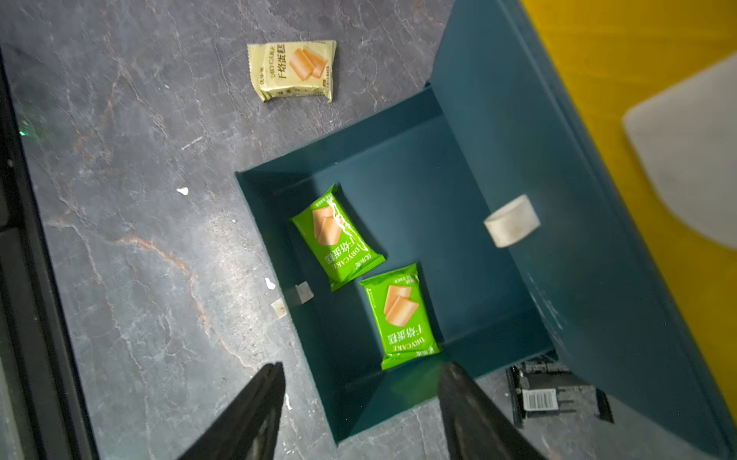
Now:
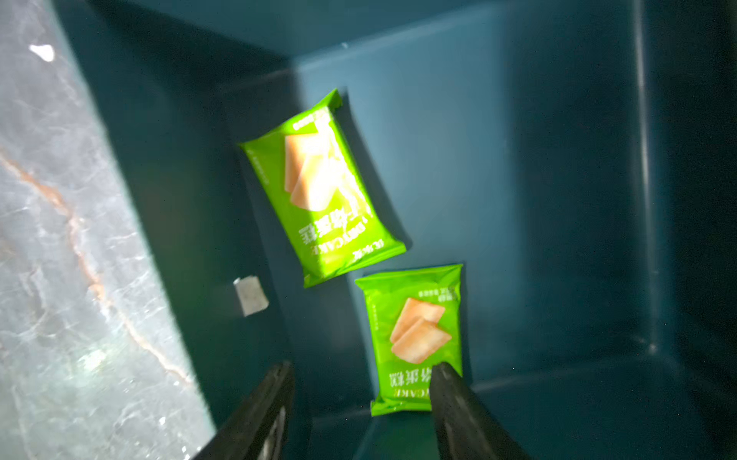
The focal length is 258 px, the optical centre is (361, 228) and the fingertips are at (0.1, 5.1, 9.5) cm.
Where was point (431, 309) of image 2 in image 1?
[403, 289]
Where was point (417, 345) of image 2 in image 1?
[400, 314]
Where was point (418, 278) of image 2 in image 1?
[393, 273]
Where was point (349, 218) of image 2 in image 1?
[350, 245]
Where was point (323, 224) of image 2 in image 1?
[337, 251]
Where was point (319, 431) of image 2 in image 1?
[350, 392]
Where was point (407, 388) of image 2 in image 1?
[400, 344]
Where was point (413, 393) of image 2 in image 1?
[404, 347]
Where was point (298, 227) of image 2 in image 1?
[323, 255]
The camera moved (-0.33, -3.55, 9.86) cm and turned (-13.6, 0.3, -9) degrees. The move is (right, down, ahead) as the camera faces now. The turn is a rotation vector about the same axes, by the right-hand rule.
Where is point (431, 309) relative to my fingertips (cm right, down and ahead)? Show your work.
Match in image 1: (403, 289)
Lens distortion: small
With the camera's turn undone = (403, 289) rotated by (13.6, -0.3, 9) degrees = (395, 232)
Disparity in y = 232 - 309 = -77 px
Pixels from centre = 232 - 228 = 4 px
Depth = (focal length * move down - pixels from centre * move ahead) / disparity = (258 * (-3.55) - 4 * 9.86) / (-77) = (-915.9 - 39.44) / (-77) = -955.34 / (-77) = 12.4 cm
Right of the camera ~ 3.4 cm
Down from the camera ~ 3.6 cm
Offset = (right, down, depth) - fingertips = (3.4, 3.6, 12.4) - (0.1, 5.1, 9.5) = (3.3, -1.5, 2.9) cm
Between the fingers? no
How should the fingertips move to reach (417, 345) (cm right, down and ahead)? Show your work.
Match in image 1: (400, 314)
Lens distortion: small
With the camera's turn undone = (400, 314) rotated by (13.6, -0.3, 9) degrees = (388, 255)
Disparity in y = 255 - 345 = -90 px
Pixels from centre = 255 - 228 = 27 px
Depth = (focal length * move down - pixels from centre * move ahead) / disparity = (258 * (-3.55) - 27 * 9.86) / (-90) = (-915.9 - 266.22) / (-90) = -1182.12 / (-90) = 13.1 cm
Right of the camera ~ 2.9 cm
Down from the camera ~ 5.6 cm
Offset = (right, down, depth) - fingertips = (2.9, 5.6, 13.1) - (0.1, 5.1, 9.5) = (2.8, 0.5, 3.6) cm
Between the fingers? no
